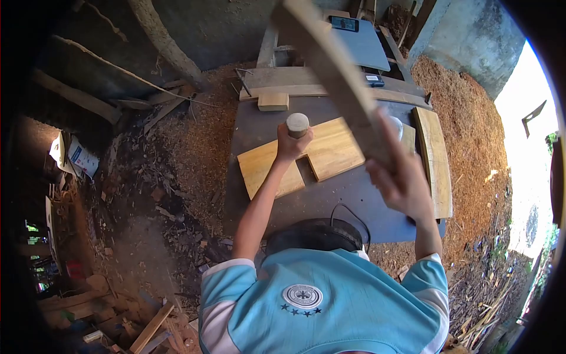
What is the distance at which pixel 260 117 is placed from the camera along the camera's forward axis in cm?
59.3

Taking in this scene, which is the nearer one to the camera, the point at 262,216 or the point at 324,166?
the point at 262,216

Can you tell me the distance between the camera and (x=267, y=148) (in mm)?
529

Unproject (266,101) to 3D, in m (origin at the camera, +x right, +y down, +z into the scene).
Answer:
(-0.067, -0.271, 0.557)

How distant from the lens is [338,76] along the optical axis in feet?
0.460

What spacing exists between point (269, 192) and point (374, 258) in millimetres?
1178

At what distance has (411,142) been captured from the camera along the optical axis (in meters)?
0.490

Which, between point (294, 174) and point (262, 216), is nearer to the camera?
point (262, 216)

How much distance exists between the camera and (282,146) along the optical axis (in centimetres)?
37.0

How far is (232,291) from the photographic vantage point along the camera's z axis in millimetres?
225

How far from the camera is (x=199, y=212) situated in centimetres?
128.3

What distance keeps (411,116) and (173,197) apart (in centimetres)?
168.0

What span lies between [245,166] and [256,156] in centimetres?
4.3

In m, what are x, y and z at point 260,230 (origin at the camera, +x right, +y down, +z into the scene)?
(-0.054, 0.100, 0.369)

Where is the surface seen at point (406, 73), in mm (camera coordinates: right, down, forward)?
(573, -519, 603)

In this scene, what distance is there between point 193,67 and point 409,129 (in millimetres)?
1433

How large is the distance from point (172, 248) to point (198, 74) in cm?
145.5

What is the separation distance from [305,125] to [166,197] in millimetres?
1494

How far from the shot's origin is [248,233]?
349mm

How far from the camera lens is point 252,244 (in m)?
0.348
